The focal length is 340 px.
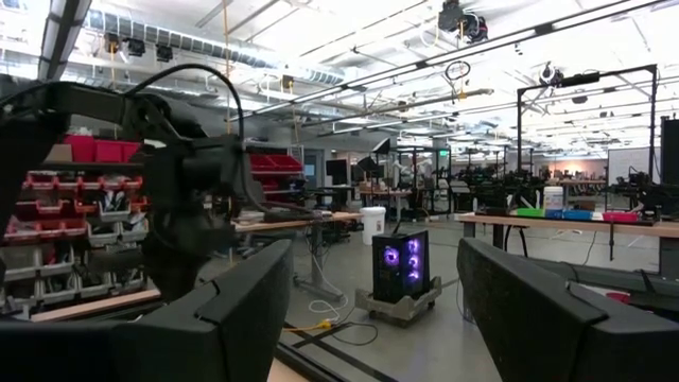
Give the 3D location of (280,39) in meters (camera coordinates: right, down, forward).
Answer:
(-0.663, -1.685, 3.772)

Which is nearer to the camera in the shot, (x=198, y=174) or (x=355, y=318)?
(x=198, y=174)

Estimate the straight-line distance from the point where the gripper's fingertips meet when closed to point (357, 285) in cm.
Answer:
301.4

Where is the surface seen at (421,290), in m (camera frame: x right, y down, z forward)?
(0.589, 0.710, 2.484)

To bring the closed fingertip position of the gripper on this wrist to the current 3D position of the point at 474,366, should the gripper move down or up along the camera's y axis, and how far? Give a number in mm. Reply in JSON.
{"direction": "down", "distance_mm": 883}

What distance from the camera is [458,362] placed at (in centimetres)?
179.7

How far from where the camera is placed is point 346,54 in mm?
4147

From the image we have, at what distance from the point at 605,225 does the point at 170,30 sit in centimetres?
355.7

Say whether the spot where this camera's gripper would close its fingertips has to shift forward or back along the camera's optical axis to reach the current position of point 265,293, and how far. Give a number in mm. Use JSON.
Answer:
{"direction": "back", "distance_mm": 30}

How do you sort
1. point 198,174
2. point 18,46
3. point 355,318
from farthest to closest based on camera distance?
1. point 18,46
2. point 355,318
3. point 198,174

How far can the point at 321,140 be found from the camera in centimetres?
489.6

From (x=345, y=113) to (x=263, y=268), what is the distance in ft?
16.364

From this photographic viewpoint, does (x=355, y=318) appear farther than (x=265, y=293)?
Yes

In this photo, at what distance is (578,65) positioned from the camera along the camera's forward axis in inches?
156.70

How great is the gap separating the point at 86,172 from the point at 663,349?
6.880 feet

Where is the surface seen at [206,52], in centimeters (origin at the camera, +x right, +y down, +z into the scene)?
(-137.1, -142.8, 347.9)

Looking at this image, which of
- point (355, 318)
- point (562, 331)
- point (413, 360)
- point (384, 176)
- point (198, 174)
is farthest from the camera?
point (384, 176)

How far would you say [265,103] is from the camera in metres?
4.796

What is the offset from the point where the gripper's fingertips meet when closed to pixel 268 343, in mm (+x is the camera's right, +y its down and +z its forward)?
(-28, 18, -26)

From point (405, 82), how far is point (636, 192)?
3450mm

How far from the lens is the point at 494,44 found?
3381 mm

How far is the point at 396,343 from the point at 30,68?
4.280 meters

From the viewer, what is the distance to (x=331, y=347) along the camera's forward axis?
78.26 inches

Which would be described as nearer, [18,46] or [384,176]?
[18,46]

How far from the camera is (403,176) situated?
478.6 centimetres

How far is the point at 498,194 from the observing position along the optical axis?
203.0 cm

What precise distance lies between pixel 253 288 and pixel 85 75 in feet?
15.385
